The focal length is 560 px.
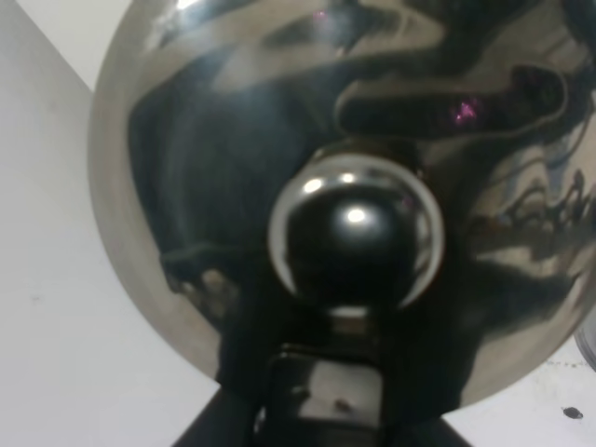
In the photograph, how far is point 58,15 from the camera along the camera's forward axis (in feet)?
1.26

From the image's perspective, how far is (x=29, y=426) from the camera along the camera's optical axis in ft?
1.26

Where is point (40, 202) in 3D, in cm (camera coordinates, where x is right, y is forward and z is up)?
(-17.6, 39.4, 1.2)

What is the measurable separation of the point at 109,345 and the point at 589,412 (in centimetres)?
32.8

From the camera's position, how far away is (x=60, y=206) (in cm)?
40.1

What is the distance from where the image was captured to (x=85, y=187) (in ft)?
1.35

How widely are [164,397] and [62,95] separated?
0.24m

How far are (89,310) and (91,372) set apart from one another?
1.75 inches

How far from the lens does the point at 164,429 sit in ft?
1.44

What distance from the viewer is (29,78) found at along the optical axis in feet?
1.28

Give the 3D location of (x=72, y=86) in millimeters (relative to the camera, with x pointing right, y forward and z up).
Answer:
(-160, 408, 95)

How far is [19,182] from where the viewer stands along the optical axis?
38.6cm

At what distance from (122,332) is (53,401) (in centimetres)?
6.3

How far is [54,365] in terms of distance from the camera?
39.6 cm

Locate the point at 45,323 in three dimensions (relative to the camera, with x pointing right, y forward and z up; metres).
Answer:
(-0.173, 0.393, -0.071)

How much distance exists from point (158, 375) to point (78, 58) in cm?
24.1

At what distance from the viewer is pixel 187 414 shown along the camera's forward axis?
449mm
